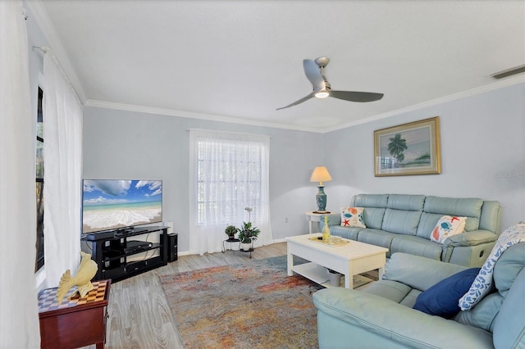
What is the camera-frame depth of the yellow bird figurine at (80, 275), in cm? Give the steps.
Edges: (94, 260), (58, 304)
True size parallel to the image plane: about 37.0 cm
Size in pixels = sqrt((94 - 58)^2 + (304 - 260)^2) = 57 px
Focal length: about 260 px
Depth = focal length * true size / size in pixels = 260 * 37.0 / 57 = 168.8 cm
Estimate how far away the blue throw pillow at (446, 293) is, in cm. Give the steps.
Edges: (472, 267), (447, 319)
True size parallel to the image plane: about 29.3 cm
Size in pixels = sqrt((472 - 447)^2 + (319 - 267)^2) = 58 px
Depth = focal length * true size / size in pixels = 260 * 29.3 / 58 = 131.3 cm
